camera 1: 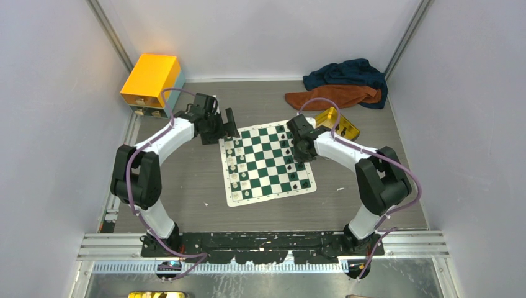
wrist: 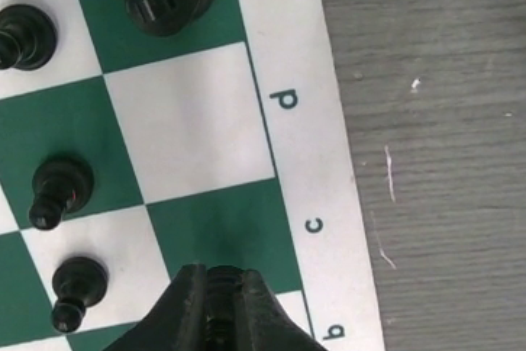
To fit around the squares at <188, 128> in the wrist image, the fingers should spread 3.6cm.
